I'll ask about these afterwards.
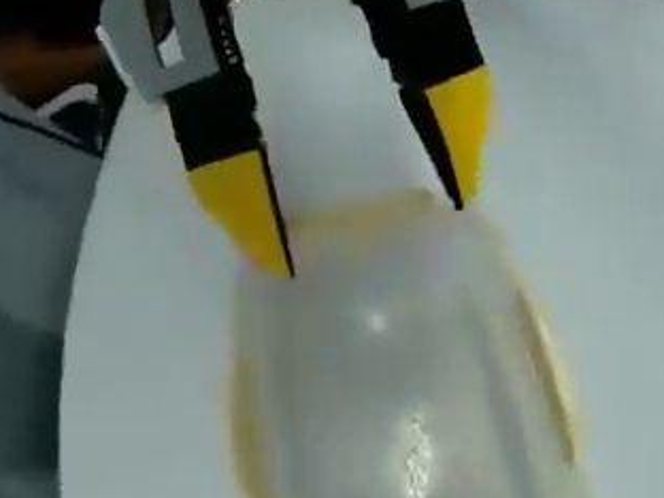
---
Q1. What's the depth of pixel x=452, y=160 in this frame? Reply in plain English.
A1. The camera depth at pixel x=452, y=160 is 13.2 centimetres.

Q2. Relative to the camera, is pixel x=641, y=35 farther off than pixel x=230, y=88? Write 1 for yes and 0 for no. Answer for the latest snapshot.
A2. 1

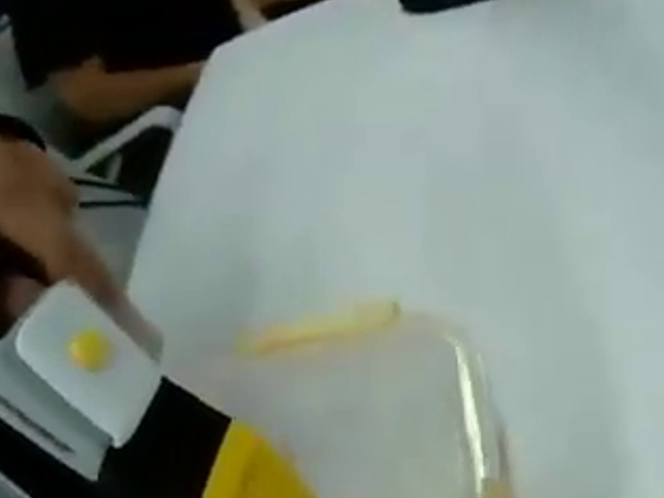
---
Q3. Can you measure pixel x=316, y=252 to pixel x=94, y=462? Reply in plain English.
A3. Pixel x=94, y=462 lies at a distance from pixel x=316, y=252 of about 20.7 centimetres.

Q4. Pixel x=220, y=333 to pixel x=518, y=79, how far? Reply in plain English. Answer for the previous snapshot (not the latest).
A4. Straight-line distance, pixel x=220, y=333 to pixel x=518, y=79: 30.9 centimetres.

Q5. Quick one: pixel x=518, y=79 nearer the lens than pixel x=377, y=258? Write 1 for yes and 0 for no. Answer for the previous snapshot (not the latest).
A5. 0

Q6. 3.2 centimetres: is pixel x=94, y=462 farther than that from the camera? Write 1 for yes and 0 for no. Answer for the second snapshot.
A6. 1

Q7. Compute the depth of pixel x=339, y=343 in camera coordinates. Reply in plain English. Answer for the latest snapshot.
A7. The distance between the lens and pixel x=339, y=343 is 23.1 centimetres.

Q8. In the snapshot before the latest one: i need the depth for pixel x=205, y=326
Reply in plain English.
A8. Measured from the camera, pixel x=205, y=326 is 25.1 centimetres away.

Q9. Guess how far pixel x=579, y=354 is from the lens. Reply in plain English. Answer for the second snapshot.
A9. Pixel x=579, y=354 appears at a camera distance of 17.8 centimetres.

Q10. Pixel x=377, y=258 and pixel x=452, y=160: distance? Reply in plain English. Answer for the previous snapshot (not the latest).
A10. In the real scene, pixel x=377, y=258 and pixel x=452, y=160 are separated by 13.0 centimetres, point to point.

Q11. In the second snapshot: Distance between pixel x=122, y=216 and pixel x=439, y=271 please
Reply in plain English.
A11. From pixel x=122, y=216 to pixel x=439, y=271 it is 29.3 centimetres.

